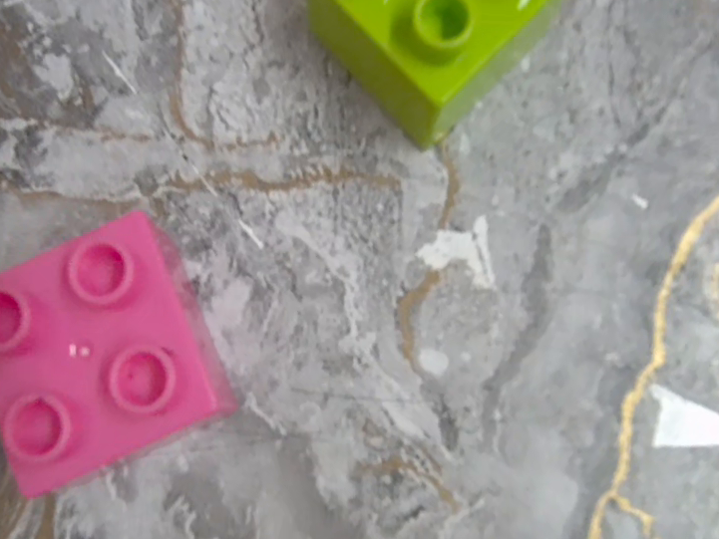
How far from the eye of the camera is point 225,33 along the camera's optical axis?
128 millimetres

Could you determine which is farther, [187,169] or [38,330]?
[187,169]

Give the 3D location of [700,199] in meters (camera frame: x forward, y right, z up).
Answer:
(0.122, 0.060, 0.011)

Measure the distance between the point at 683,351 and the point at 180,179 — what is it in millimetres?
93

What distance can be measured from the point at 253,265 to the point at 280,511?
0.133 feet

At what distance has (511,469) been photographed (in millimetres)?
113

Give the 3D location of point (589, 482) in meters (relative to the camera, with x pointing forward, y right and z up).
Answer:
(0.113, 0.039, -0.034)

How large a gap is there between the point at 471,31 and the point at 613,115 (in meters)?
0.035

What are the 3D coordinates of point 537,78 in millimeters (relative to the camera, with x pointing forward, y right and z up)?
(126, 32, 32)

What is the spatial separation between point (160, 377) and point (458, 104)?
63mm

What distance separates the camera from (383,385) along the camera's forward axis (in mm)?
116

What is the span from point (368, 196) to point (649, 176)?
1.98 inches

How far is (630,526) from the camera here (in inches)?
4.39

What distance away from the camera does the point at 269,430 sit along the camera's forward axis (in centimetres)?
11.4

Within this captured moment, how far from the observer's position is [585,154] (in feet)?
0.406

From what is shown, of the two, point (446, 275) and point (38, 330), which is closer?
point (38, 330)

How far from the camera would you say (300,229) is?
121 millimetres

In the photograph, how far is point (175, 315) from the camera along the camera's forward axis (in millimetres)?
99

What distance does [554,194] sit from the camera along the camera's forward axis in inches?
4.82

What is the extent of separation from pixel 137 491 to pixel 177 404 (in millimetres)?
26
